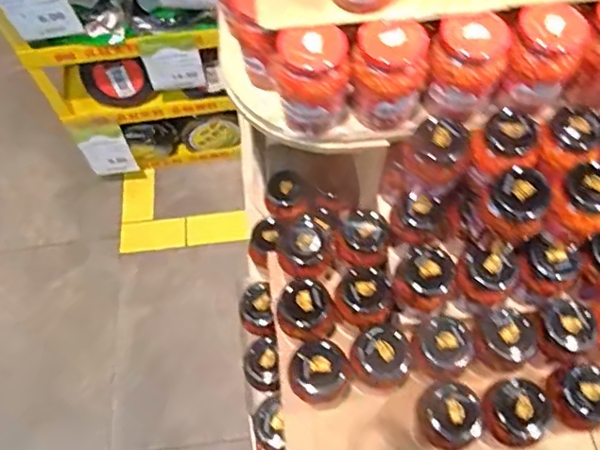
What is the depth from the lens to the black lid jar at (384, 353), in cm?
65.2
